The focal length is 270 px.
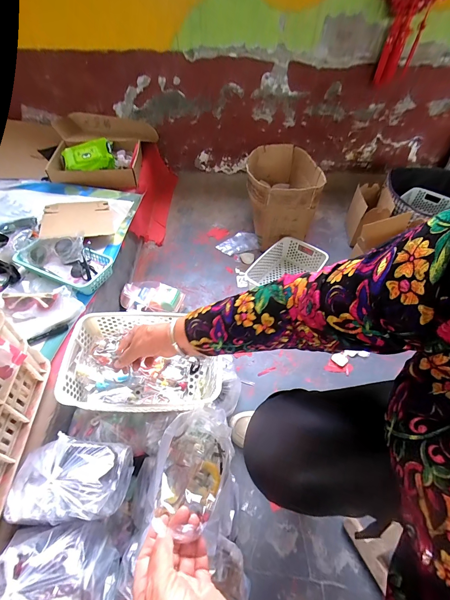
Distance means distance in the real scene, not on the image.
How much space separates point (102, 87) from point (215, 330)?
1.536 metres

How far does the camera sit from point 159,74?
1313 millimetres

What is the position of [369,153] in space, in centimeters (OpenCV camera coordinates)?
(82.2, -83.3, 156.6)

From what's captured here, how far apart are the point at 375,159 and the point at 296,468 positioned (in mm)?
1804

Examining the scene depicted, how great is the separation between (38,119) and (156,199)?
0.772 metres

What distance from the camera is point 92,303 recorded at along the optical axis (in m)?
0.739

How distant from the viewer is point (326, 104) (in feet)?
4.683

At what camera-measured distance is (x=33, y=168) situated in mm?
1283

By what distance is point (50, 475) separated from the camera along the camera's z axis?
0.422m

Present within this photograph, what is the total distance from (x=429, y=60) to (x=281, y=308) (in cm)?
166.7

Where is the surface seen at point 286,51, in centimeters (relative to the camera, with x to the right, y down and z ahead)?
(29.2, -118.2, 130.8)

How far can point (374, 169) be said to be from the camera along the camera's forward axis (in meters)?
1.634

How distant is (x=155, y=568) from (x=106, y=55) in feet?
5.636

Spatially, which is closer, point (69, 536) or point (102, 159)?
point (69, 536)

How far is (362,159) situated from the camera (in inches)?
62.27

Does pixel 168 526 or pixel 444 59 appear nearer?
pixel 168 526

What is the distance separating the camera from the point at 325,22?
4.082 feet

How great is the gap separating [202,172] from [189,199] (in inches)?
9.96

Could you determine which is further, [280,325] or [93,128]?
[93,128]

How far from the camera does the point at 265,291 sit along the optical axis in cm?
36.7

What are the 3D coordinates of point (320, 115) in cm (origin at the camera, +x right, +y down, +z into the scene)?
(51.1, -98.9, 147.1)

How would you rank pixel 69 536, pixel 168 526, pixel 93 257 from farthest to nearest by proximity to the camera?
pixel 93 257
pixel 69 536
pixel 168 526

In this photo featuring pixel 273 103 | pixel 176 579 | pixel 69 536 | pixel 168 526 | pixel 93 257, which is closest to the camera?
pixel 176 579
